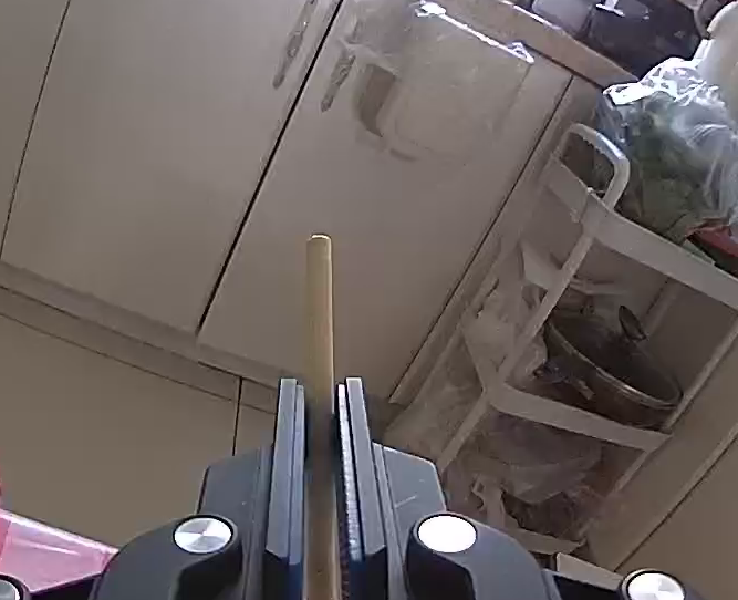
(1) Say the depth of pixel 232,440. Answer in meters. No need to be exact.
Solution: 1.12 m
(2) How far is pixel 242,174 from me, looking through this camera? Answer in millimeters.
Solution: 1010 mm
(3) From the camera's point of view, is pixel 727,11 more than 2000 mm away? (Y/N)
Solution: N
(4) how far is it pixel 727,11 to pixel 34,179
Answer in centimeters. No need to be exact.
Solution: 124 cm
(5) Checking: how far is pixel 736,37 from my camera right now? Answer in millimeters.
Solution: 1027 mm
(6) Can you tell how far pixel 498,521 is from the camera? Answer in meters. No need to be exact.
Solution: 1.06 m
